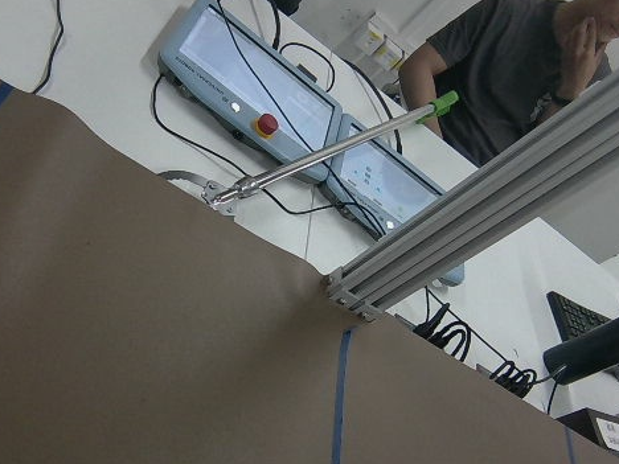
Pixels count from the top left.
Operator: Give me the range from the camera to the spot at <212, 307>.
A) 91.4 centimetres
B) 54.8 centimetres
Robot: B
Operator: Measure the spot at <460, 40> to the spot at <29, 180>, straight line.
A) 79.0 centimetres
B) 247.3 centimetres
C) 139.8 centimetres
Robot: C
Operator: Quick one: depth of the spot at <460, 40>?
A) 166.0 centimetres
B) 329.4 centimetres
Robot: A
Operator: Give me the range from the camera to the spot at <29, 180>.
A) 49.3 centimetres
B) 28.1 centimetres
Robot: A
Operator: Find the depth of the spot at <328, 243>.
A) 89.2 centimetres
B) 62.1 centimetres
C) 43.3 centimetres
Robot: A
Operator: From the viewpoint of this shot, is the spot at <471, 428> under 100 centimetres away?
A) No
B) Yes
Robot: B
